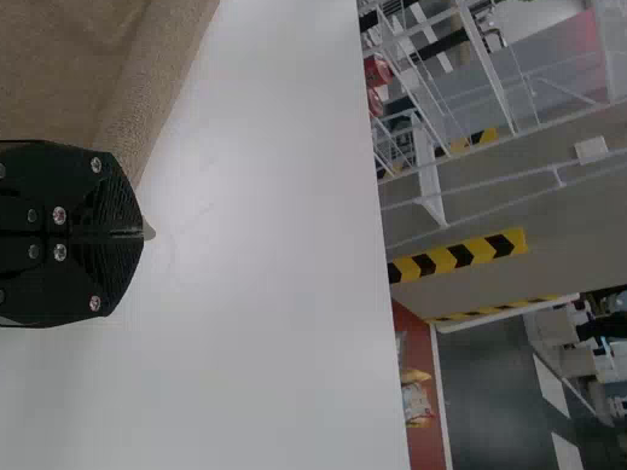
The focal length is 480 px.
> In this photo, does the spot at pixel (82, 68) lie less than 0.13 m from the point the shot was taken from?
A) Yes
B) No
B)
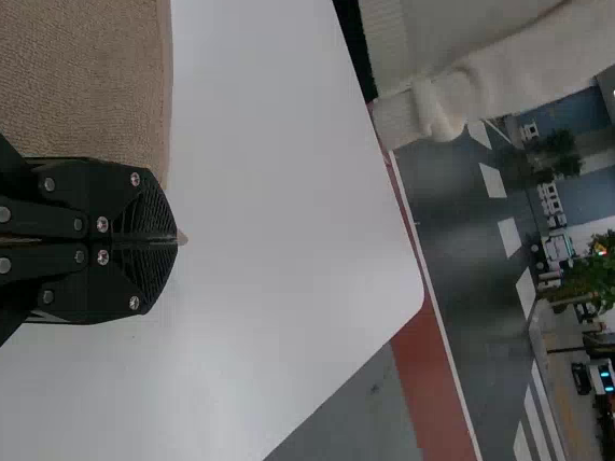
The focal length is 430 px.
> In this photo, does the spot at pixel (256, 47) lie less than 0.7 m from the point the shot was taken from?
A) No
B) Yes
B)
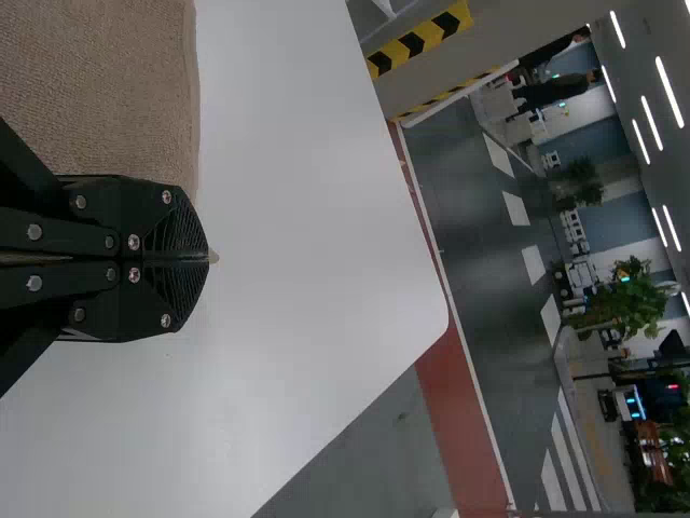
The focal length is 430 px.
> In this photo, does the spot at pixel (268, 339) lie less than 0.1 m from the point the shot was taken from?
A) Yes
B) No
B)
